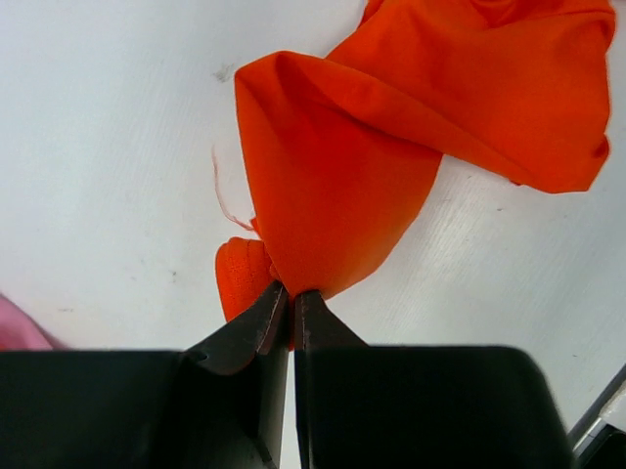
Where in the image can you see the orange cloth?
(337, 187)

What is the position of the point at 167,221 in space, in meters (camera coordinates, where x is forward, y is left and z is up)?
(0.365, 0.135, 0.019)

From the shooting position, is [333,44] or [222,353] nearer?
[222,353]

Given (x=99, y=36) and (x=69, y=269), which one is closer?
(x=99, y=36)

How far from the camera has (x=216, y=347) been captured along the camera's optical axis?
0.079m

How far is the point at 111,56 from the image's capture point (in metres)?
0.337

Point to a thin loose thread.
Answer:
(235, 219)

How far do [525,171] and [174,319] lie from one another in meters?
0.344

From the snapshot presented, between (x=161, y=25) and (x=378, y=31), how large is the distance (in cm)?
18.8

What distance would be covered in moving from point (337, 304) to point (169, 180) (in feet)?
0.644

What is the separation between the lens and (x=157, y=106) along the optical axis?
0.342m

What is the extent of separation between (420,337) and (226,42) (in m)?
0.317

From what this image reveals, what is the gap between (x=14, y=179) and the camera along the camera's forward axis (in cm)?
37.4

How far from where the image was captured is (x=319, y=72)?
0.797ft

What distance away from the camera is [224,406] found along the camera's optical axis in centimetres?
5.4

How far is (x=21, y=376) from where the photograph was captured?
0.033 meters

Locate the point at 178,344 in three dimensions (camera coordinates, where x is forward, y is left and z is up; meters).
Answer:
(0.395, 0.135, -0.108)

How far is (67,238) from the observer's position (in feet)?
1.253

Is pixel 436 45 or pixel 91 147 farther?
pixel 91 147
